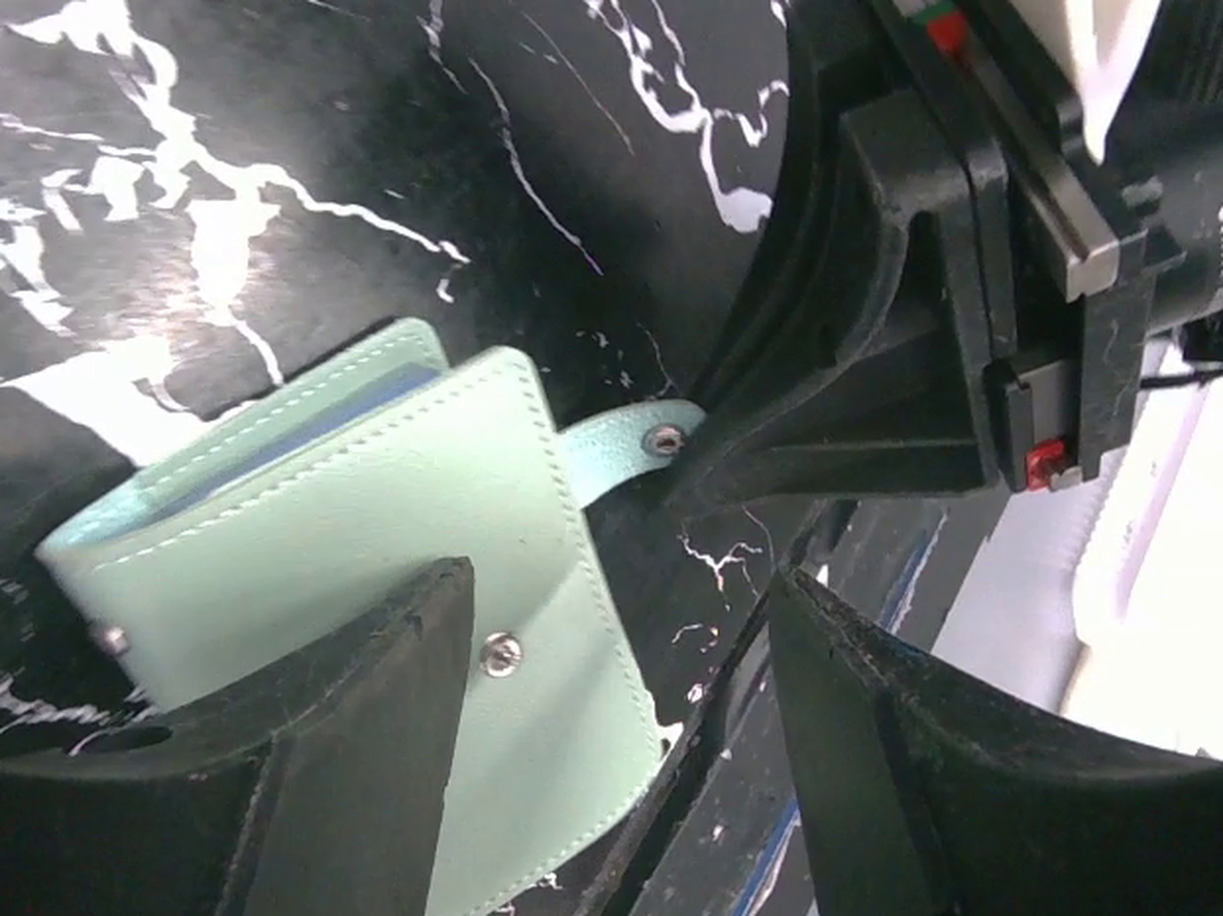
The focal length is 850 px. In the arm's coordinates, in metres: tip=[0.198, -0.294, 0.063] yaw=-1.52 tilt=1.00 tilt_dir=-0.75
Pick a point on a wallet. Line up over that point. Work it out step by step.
Wallet: at (398, 462)
Where the gripper would land: (535, 554)
Gap right in the picture ≈ -0.025 m
Gap up in the picture ≈ 0.021 m
Picture right, in the arm's axes = (cos(yaw), sin(yaw)) = (cos(-1.52), sin(-1.52)) = (0.051, -0.999)
Picture up, in the arm's axes = (-sin(yaw), cos(yaw)) = (0.999, 0.051)
Move = gap right * picture right + gap up * picture up = -0.025 * (0.051, -0.999) + 0.021 * (0.999, 0.051) = (0.020, 0.026) m
Target = tip + move = (0.198, -0.294) + (0.020, 0.026) = (0.218, -0.268) m
Length of the move = sqrt(0.020^2 + 0.026^2) = 0.033 m
Already lined up (within 0.02 m)? 0.033 >= 0.02, so no
